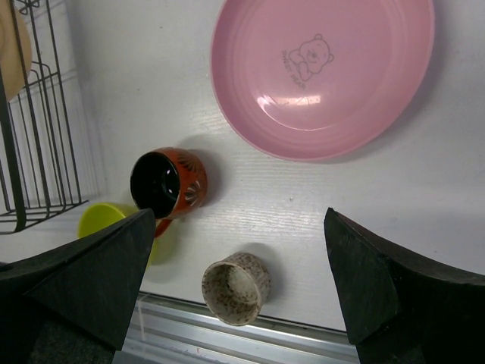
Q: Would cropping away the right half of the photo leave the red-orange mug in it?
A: yes
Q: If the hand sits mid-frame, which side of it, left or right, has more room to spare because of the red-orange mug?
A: right
